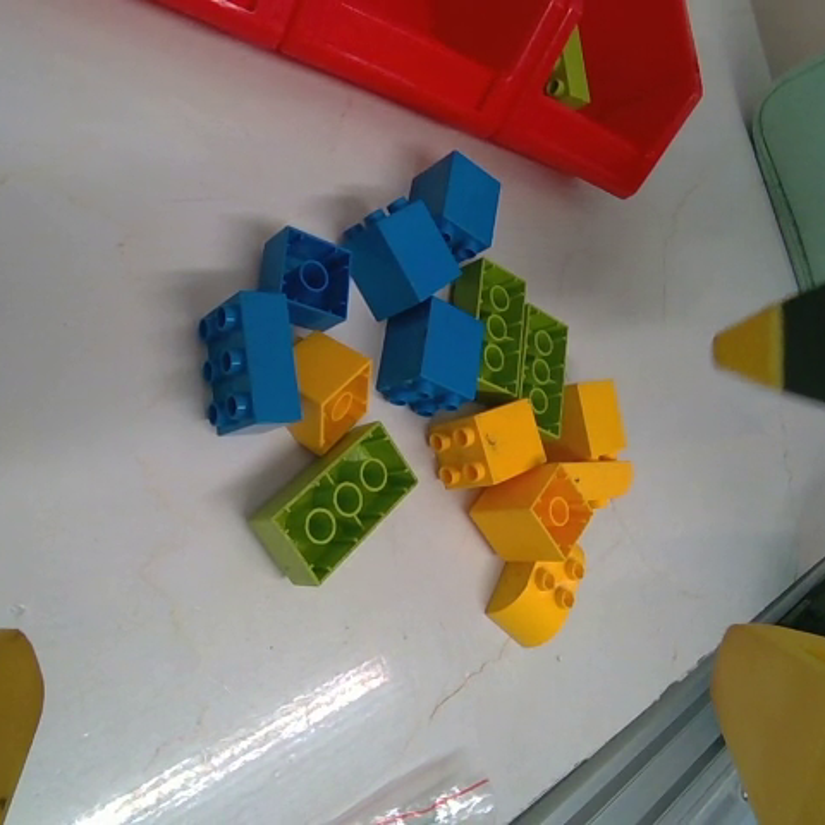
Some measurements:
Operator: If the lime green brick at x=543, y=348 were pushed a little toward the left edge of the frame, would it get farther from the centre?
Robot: no
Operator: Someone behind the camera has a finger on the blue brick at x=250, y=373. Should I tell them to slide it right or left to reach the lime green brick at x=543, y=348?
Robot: right
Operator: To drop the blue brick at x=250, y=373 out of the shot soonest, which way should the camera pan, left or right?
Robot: right
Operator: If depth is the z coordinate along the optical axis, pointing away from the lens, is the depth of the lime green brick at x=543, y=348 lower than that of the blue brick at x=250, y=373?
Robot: no
